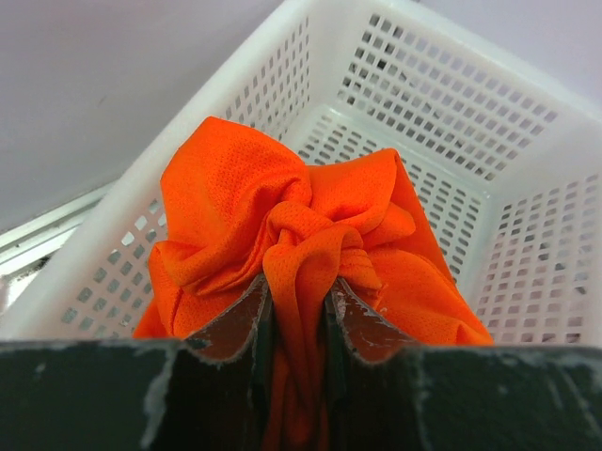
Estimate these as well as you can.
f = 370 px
Against the white basket located at (442, 103), in depth from the camera, the orange t-shirt located at (301, 235) is closer.
The correct sideways move for the gripper to line up with the white basket located at (442, 103) is to the right.
The side of the image the orange t-shirt located at (301, 235) must move toward to reach the white basket located at (442, 103) is the right.
